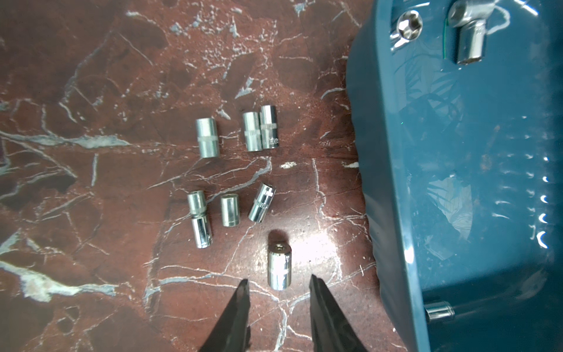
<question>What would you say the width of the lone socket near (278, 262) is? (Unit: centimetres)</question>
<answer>1.7 centimetres</answer>
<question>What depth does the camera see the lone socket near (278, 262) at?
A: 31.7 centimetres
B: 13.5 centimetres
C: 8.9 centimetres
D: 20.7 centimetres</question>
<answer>B</answer>
